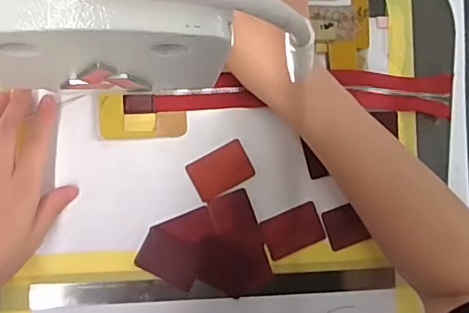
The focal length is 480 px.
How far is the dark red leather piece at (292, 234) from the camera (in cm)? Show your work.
Edges: (264, 243), (319, 219)
Actual span: about 5.1 cm
Span in pixels = sqrt((319 - 264)^2 + (243 - 219)^2) = 60 px
Distance = focal length * actual span / span in pixels = 480 * 5.1 / 60 = 40.8 cm
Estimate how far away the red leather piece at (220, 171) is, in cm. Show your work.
Edges: (193, 185), (248, 156)
Actual span: about 5.2 cm
Span in pixels = sqrt((248 - 193)^2 + (185 - 156)^2) = 62 px
Distance = focal length * actual span / span in pixels = 480 * 5.2 / 62 = 40.3 cm
